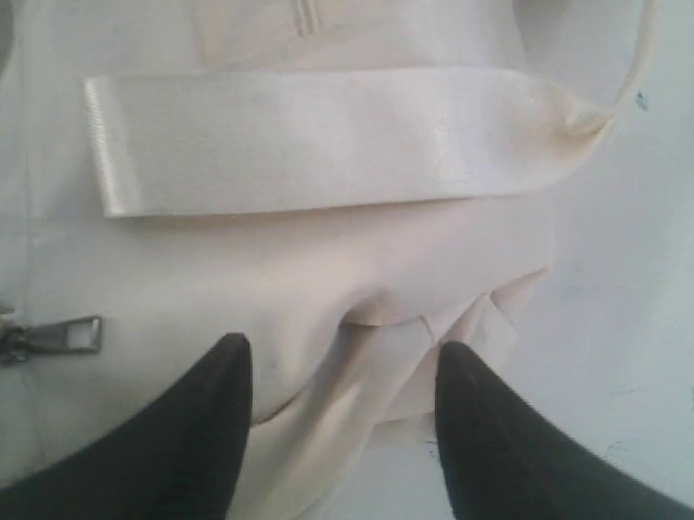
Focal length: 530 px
**Is distance camera to the point at (442, 301) smaller than 40 cm? (Y/N)**
Y.

**Depth to the shiny strap at pixel (325, 141), please. (Unit: centimetres) A rough figure will do.**
14

**Out of the point at (465, 465) and the point at (371, 62), which one is the farther away?**
point at (371, 62)

**distance the point at (440, 339) and the shiny strap at pixel (325, 141)
(Unit: centimetres) A rough figure will do.**
7

**Assess if the point at (183, 466) is at a larger distance from the camera than the point at (440, 339). (Y/N)**
N.

**If I'm looking through this camera, how far away is the point at (482, 455) (centimetres)? A rough figure will do.**
9

**i need the depth for the point at (257, 389)
(Unit: centimetres) A rough figure will do.**
14

